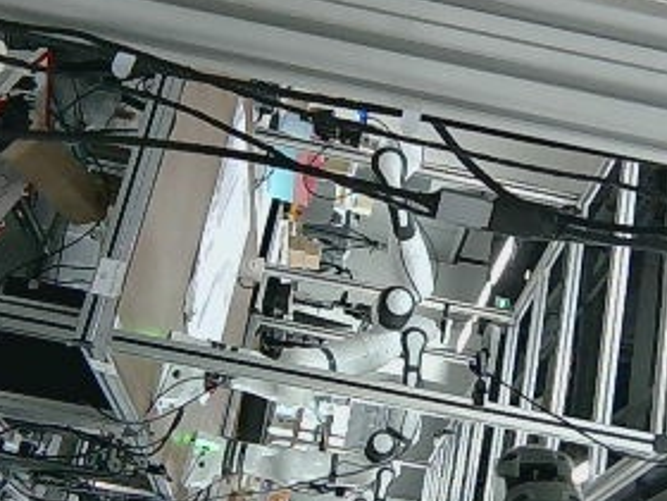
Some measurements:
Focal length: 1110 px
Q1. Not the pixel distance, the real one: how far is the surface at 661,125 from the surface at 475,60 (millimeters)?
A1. It's about 88 mm.

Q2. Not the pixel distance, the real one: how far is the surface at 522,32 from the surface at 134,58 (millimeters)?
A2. It's about 171 mm.

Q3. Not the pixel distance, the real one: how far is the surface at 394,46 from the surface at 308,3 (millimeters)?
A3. It's about 41 mm.

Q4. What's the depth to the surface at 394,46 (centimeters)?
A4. I'd say 49.2 cm.

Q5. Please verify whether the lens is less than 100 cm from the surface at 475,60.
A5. yes

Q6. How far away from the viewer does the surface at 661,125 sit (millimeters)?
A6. About 483 mm from the camera.

